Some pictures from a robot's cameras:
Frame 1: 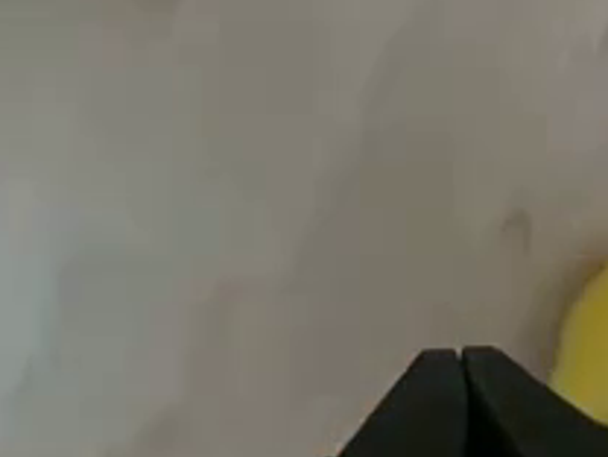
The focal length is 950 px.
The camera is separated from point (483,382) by 9 centimetres.
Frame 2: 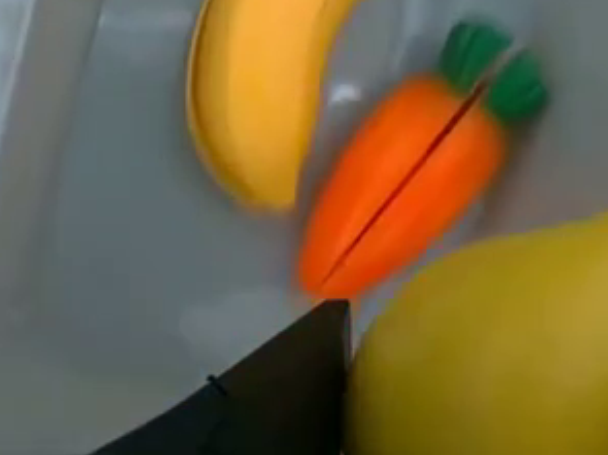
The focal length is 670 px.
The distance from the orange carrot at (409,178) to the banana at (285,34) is 5 centimetres.
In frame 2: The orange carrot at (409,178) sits 17 centimetres from the camera.
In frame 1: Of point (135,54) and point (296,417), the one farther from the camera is point (296,417).
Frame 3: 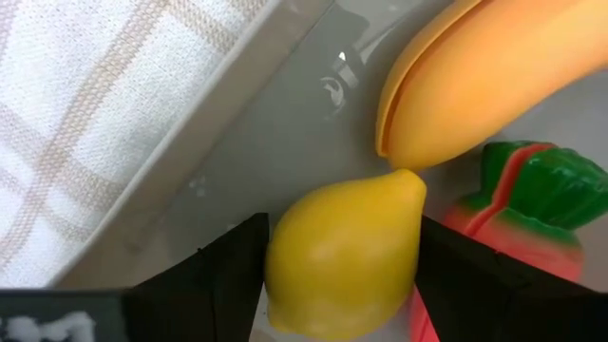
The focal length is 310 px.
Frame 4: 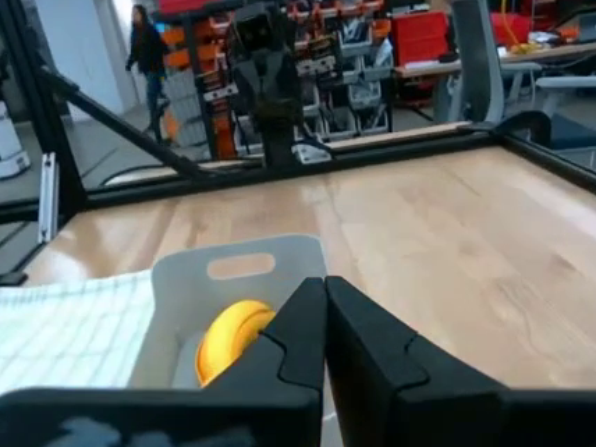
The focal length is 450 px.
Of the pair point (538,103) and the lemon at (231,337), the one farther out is point (538,103).
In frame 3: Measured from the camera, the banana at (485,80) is 7 centimetres away.
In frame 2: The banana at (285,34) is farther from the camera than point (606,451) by 10 centimetres.
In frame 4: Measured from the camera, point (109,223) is 67 centimetres away.
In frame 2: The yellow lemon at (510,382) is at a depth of 7 centimetres.
